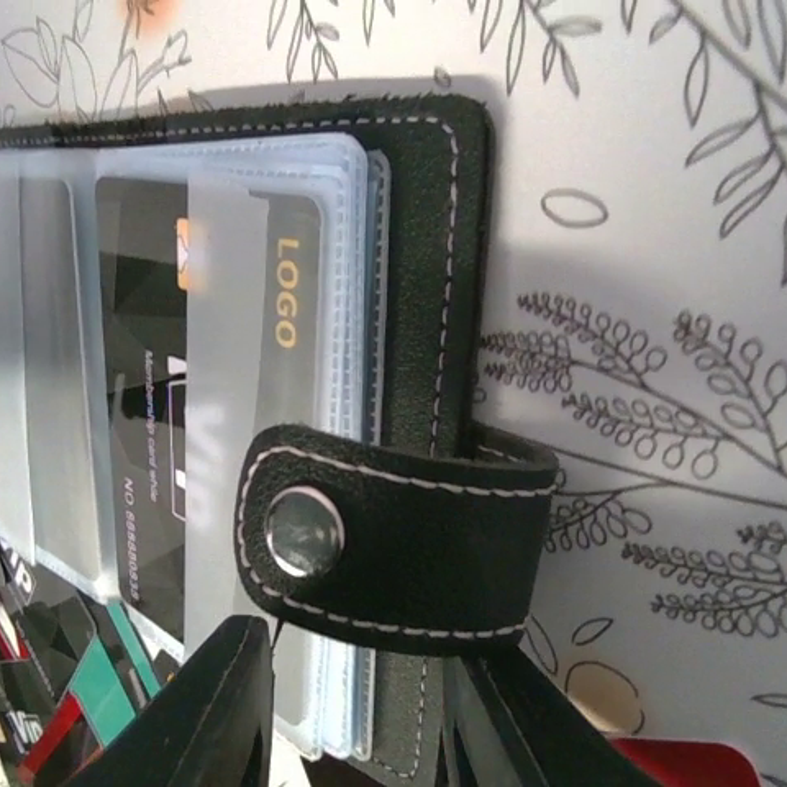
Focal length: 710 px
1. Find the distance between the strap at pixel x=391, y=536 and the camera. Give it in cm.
6.8 cm
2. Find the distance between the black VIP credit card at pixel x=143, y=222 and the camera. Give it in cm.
11.4 cm
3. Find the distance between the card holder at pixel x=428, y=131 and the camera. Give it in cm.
8.5 cm
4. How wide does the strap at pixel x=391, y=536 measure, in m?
0.020 m
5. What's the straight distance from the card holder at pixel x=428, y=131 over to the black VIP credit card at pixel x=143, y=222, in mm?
52 mm
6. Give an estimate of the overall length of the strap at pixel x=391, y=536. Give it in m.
0.032 m
